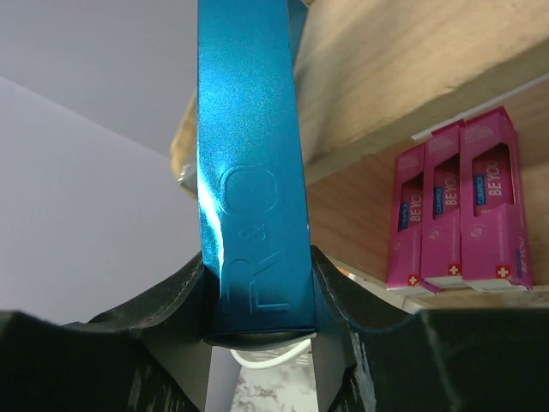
Prompt: Find the distance between the spot at pixel (272, 148) and the camera.
a) 57 mm
b) 85 mm
c) 188 mm
d) 126 mm
Response: d

Prompt: Give me the range from the camera to the spot at pixel (368, 37).
a) 180 mm
b) 313 mm
Response: a

Prompt: Which of these is closer to the viewer: the spot at pixel (262, 221) or the spot at pixel (417, 295)?
a) the spot at pixel (262, 221)
b) the spot at pixel (417, 295)
Response: a

Prompt: Which would the camera see as farther away: the spot at pixel (209, 190) or the spot at pixel (461, 195)?
a) the spot at pixel (461, 195)
b) the spot at pixel (209, 190)
Response: a

Prompt: Please give distance of the spot at pixel (417, 295) from the spot at pixel (262, 221).
a) 272 mm
b) 486 mm
Response: a

Prompt: The spot at pixel (209, 190) from the spot at pixel (129, 166), distance?
a) 424 mm
b) 864 mm
Response: b

